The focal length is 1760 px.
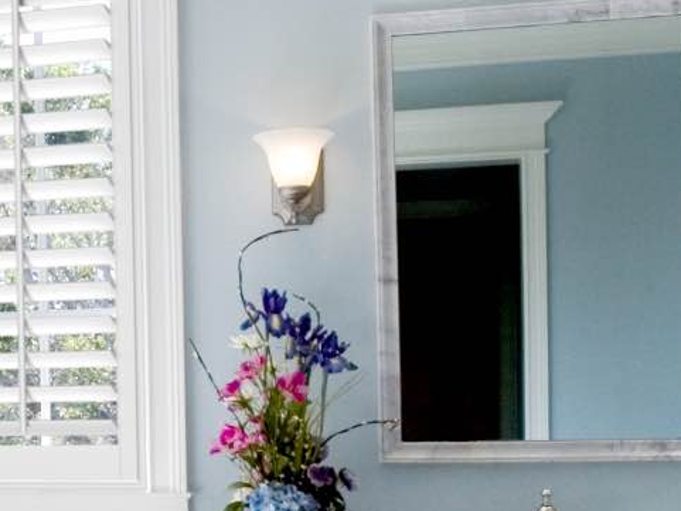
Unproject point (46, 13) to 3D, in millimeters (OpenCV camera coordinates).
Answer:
(-714, -596, 4279)

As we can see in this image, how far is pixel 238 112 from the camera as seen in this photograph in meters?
4.26

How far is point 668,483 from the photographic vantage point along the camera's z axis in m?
4.16

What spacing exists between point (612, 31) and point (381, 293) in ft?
2.55

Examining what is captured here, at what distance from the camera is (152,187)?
13.9ft

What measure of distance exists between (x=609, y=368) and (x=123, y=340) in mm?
1100

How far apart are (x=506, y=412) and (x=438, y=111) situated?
704 mm

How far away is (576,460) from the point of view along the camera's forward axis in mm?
4125

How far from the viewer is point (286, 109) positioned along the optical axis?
4252 millimetres

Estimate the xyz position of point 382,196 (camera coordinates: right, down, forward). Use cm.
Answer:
(9, -14, 418)

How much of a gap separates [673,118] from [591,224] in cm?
29

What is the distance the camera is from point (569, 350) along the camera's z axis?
412 centimetres

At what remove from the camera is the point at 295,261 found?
4.23 meters

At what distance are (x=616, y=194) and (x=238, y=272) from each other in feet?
2.83

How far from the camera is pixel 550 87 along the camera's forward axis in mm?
4172

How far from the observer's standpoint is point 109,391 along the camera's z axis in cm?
424

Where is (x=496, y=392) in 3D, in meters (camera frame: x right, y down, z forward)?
(0.34, 0.31, 4.14)

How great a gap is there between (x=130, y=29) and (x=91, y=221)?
0.48 m
